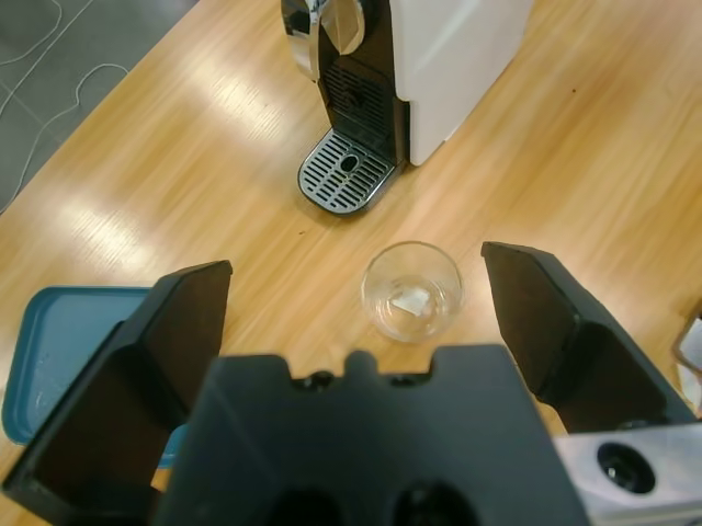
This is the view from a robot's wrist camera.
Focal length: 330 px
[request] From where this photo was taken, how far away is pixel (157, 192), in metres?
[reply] Estimated at 0.384 metres.
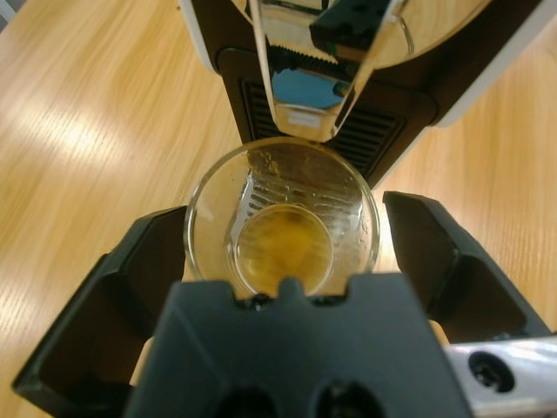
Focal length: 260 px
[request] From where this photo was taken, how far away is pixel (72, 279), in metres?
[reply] Estimated at 0.194 metres.
